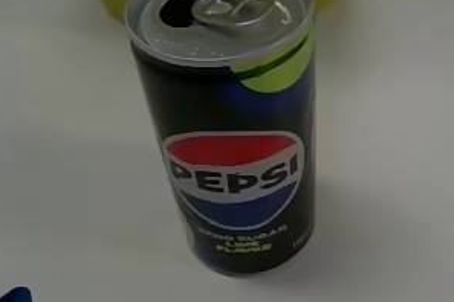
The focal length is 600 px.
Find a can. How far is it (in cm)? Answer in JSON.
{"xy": [225, 69], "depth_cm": 14.9}
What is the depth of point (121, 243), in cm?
23.0
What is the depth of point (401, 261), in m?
0.216
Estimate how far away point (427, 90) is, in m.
0.279
